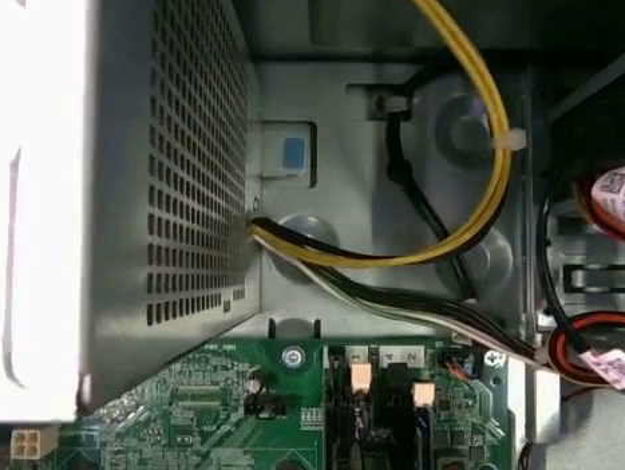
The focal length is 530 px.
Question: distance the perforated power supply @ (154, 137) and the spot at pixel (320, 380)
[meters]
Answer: 0.136

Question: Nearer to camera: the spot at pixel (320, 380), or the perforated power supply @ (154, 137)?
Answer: perforated power supply @ (154, 137)

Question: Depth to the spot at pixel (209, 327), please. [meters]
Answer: 0.114

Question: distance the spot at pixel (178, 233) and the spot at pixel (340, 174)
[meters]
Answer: 0.126

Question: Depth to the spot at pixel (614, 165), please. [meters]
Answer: 0.140

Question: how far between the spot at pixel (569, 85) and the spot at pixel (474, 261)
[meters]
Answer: 0.078

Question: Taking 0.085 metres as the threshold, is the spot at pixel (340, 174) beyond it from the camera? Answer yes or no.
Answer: yes

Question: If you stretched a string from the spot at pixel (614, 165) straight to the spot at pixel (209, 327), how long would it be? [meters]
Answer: 0.113

